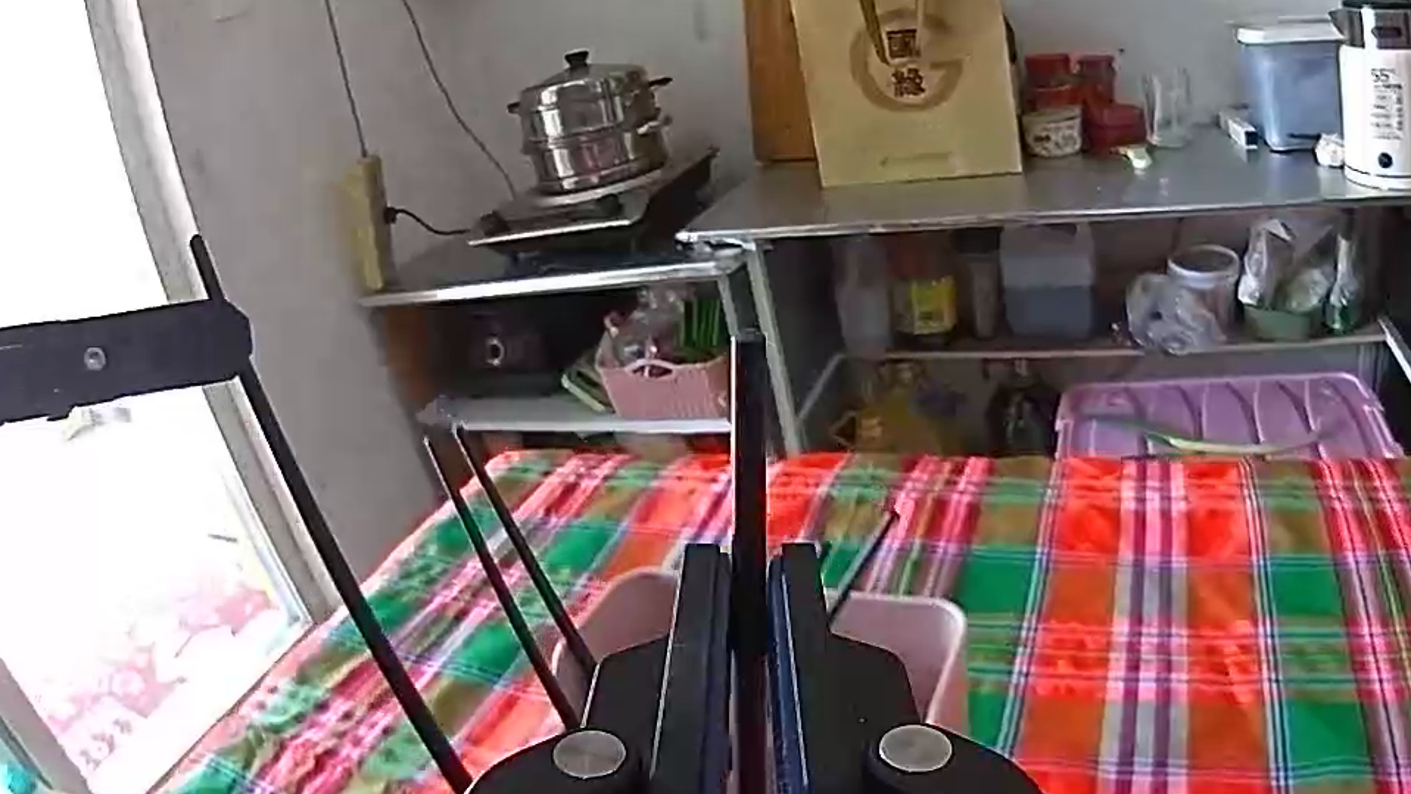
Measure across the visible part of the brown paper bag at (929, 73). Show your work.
Real size ~ 30.3 cm
Endpoints: (807, 91), (1009, 62)
Size in pixels = sqrt((1009 - 807)**2 + (91 - 62)**2) = 204 px
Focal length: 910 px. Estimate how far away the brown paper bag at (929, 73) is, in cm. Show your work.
Distance from the camera = focal length * real size / size in pixels = 910 * 30.3 / 204 = 135.2 cm
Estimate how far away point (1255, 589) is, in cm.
44.5
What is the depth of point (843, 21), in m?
1.258
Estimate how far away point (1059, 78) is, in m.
1.387
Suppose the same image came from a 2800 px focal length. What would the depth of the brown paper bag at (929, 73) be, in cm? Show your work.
Distance from the camera = focal length * real size / size in pixels = 2800 * 30.3 / 204 = 415.9 cm
